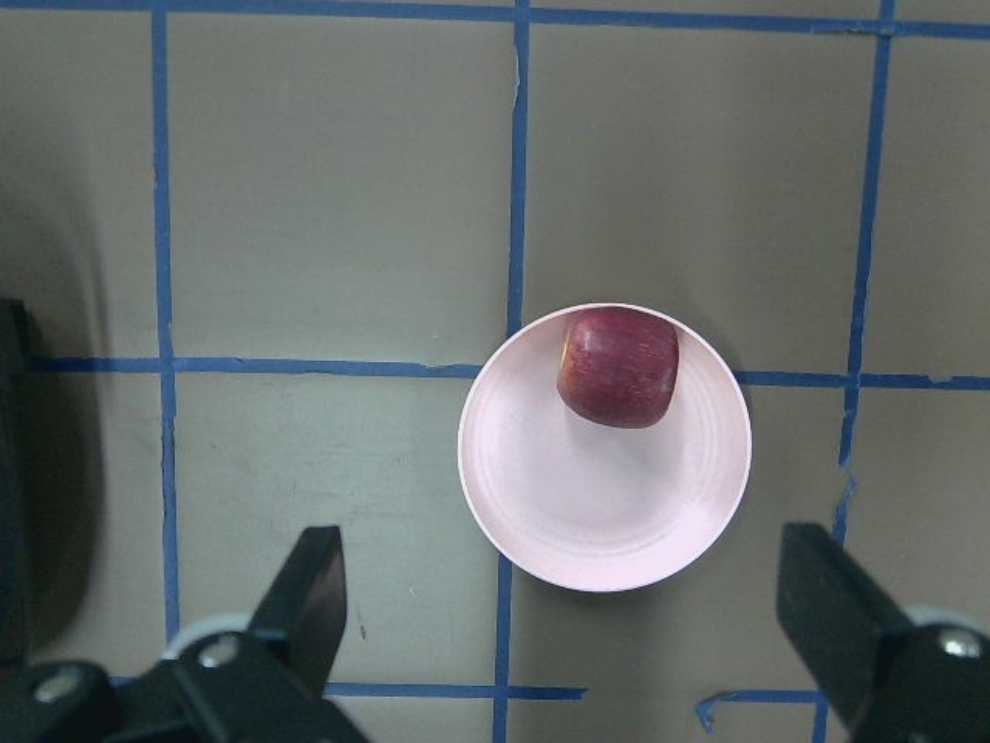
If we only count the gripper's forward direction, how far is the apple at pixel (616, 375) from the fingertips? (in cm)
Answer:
26.9
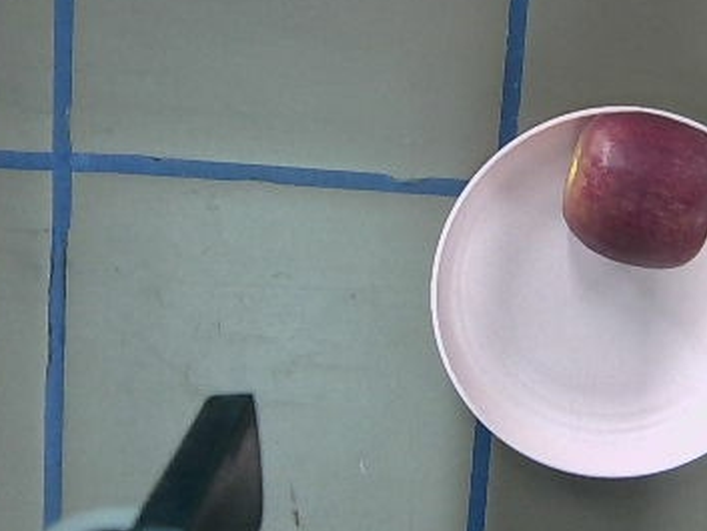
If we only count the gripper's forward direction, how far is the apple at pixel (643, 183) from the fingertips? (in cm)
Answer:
28.0
